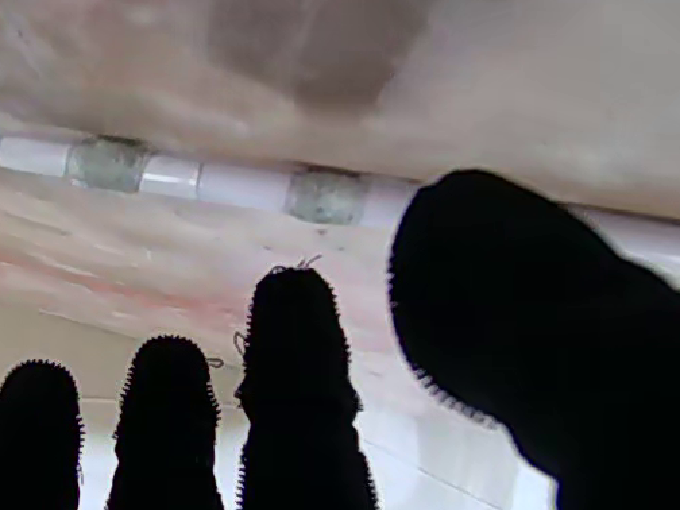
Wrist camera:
**Question:** is the surface at (204, 282) more distant from the lens than the surface at (417, 114)
Answer in JSON.
**Answer:** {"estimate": true}

**Question:** does the camera sit more than 8 cm from the surface at (35, 96)
Answer in JSON.
**Answer:** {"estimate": true}

**Question:** Is the surface at (499, 143) out past 6.8 cm from the camera? Answer in JSON.
**Answer:** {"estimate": true}

**Question:** Quick one: depth of the surface at (336, 69)? (in centimetres) Answer in JSON.
**Answer:** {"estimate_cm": 11.4}

**Question:** What depth would a depth sensor at the camera report for the surface at (130, 7)? (in centimetres) Answer in JSON.
**Answer:** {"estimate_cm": 10.3}

**Question:** Determine the distance from the surface at (35, 96) to the surface at (204, 282). (in centimetres) Answer in JSON.
**Answer:** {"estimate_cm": 14.7}

**Question:** please estimate depth for the surface at (648, 216)
(in centimetres) Answer in JSON.
**Answer:** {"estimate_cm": 15.4}

